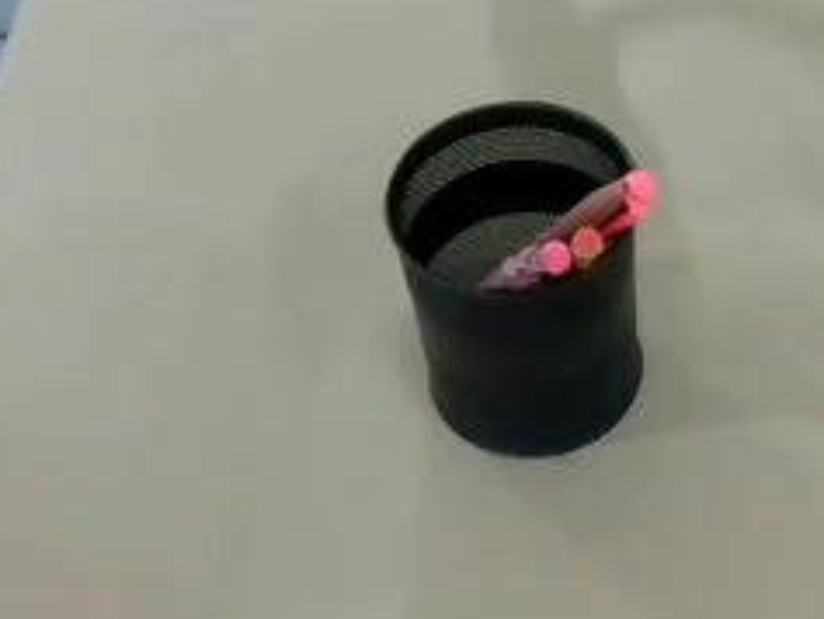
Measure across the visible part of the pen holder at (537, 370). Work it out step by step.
Actual span ≈ 12.4 cm
Opposite edges: (504, 107), (523, 454)
Span in the image = √((523 − 504)² + (454 − 107)²) = 348 px
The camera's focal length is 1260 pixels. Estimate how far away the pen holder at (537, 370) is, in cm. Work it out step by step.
Distance from the camera = focal length × actual span / span in the image = 1260 × 12.4 / 348 = 44.9 cm
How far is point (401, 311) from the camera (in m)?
0.506
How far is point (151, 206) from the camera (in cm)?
55.8
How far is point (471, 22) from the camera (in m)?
0.587
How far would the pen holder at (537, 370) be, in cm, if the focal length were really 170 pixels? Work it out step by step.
Distance from the camera = focal length × actual span / span in the image = 170 × 12.4 / 348 = 6.1 cm
